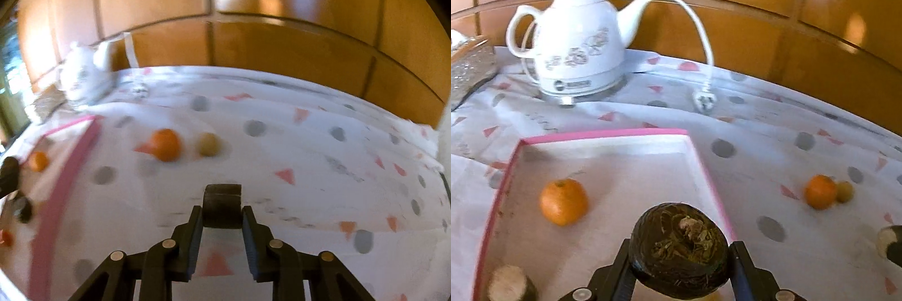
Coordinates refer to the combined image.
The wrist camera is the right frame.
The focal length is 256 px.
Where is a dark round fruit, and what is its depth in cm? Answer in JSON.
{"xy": [680, 249], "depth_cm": 9.8}
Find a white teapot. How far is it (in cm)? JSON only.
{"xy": [579, 48], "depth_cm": 29.2}
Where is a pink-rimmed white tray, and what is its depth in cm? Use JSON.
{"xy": [706, 175], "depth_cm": 22.0}
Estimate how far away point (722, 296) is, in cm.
17.0
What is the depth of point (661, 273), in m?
0.093
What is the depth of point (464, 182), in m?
0.209
